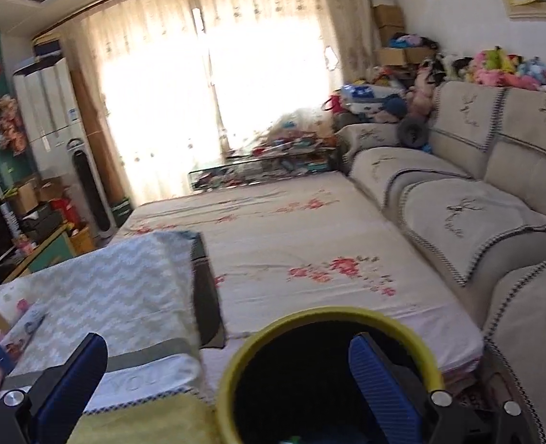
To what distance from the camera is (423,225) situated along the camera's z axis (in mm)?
1131

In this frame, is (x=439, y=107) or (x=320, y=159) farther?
(x=320, y=159)

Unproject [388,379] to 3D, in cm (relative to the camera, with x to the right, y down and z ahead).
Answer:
(3.7, 4.6, 7.7)

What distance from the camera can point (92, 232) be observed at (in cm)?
221.8

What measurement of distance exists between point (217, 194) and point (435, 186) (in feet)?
5.602

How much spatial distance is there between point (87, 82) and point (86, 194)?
119.3 centimetres

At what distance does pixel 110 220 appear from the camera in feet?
7.606

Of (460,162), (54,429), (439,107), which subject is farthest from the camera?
(439,107)

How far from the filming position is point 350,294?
3.528ft

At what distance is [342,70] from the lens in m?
2.512

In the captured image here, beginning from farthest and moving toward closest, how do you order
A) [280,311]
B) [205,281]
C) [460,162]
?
[460,162] → [280,311] → [205,281]

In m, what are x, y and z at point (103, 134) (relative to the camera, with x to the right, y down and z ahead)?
(-1.606, -0.906, 2.464)

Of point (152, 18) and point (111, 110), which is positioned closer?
point (152, 18)

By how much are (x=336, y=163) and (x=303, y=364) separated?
2.308m

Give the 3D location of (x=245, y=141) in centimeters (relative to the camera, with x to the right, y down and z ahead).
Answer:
(-24.0, -76.1, 272.5)

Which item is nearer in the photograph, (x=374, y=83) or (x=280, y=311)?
(x=280, y=311)

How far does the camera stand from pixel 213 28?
2.233 metres

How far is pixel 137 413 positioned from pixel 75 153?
95.06 inches

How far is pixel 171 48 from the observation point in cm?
227.3

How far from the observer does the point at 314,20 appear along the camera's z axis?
229.1 centimetres

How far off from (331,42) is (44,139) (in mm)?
2726

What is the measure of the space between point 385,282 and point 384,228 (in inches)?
17.90

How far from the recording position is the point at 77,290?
373 mm
